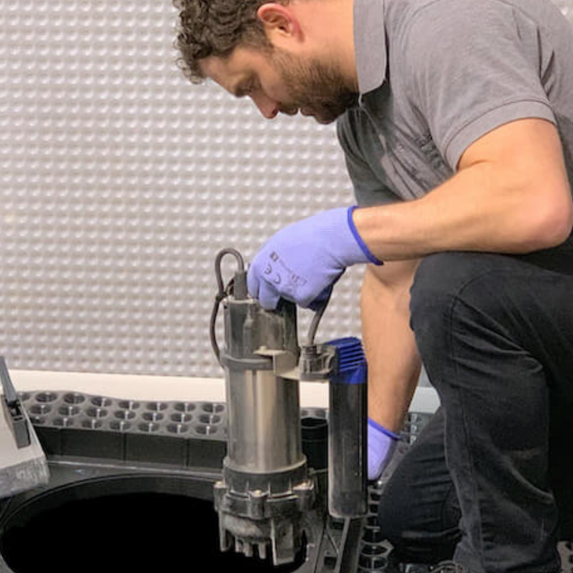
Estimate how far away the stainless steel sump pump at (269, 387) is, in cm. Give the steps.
Opposite edges: (239, 251), (247, 557)
Real size: about 37.1 cm
Size in the image = sqrt((247 - 239)^2 + (557 - 251)^2) = 306 px
Focal length: about 1180 px
Depth = focal length * real size / size in the image = 1180 * 37.1 / 306 = 143.1 cm
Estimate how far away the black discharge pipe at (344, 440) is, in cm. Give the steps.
Opposite edges: (345, 338), (348, 520)
Real size: about 22.2 cm
Size in the image = sqrt((348 - 345)^2 + (520 - 338)^2) = 182 px
Depth = focal length * real size / size in the image = 1180 * 22.2 / 182 = 143.9 cm
